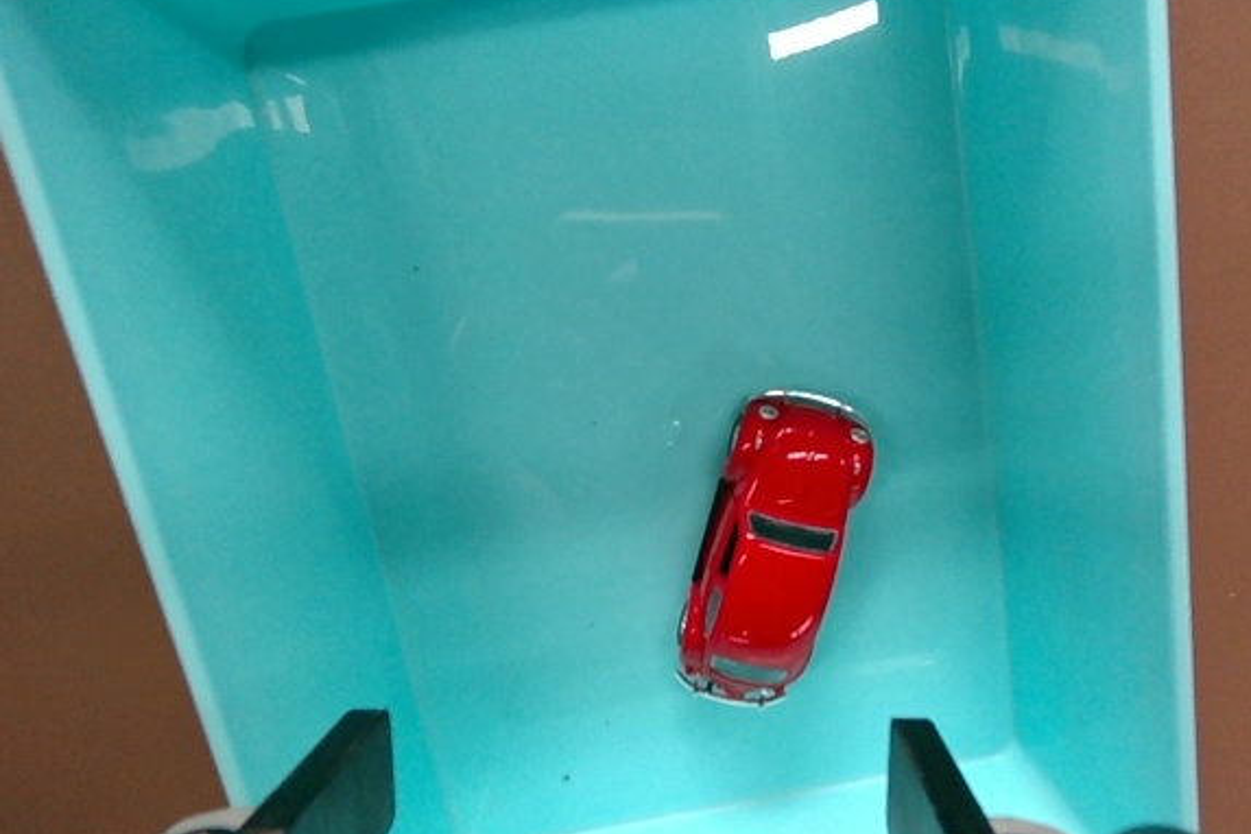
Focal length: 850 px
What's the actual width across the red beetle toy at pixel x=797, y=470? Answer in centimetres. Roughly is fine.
My estimate is 5 cm.
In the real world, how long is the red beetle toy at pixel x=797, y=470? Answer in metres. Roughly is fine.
About 0.11 m.
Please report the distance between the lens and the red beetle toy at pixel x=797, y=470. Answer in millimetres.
Estimated at 273 mm.
